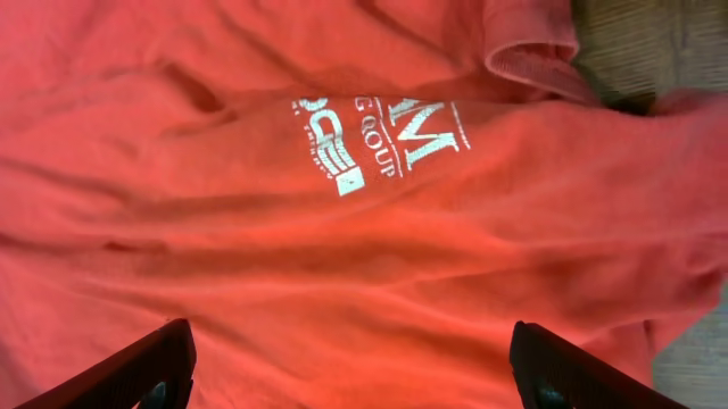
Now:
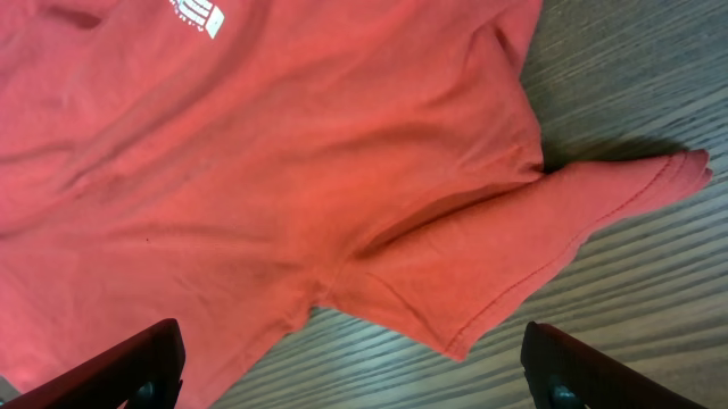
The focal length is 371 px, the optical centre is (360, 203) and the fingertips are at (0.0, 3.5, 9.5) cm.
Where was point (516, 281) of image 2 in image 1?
out of view
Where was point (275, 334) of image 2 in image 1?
out of view
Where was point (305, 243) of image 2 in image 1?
[339, 400]
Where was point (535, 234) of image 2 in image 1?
out of view
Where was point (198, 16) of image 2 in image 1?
[334, 167]
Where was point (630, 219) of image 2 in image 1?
out of view
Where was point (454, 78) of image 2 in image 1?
[585, 341]
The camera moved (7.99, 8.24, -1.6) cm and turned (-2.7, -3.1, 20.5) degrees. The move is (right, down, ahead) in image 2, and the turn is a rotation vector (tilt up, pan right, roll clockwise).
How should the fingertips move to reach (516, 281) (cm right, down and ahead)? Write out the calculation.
Match in image 1: out of view, so can't triangulate
Depth ≈ 22.3 cm
Right of the camera = (x - centre x) × depth / focal length = (516 - 360) × 22.3 / 371 = 9.4 cm
Down from the camera = (y - centre y) × depth / focal length = (281 - 203) × 22.3 / 371 = 4.7 cm
From the fingertips = (right, down, depth) - fingertips = (9.4, 4.7, 22.3) - (0.0, 3.5, 9.5) = (9.4, 1.2, 12.8) cm
Between the fingers? no
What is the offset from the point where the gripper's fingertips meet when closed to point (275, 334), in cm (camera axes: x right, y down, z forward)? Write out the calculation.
Match in image 1: out of view, so can't triangulate
Depth ≈ 29.3 cm
Right of the camera ≈ -6.7 cm
Down from the camera ≈ 10.5 cm
From the fingertips = (right, down, depth) - fingertips = (-6.7, 10.5, 29.3) - (0.0, 3.5, 9.5) = (-6.7, 7.0, 19.8) cm
Between the fingers? no
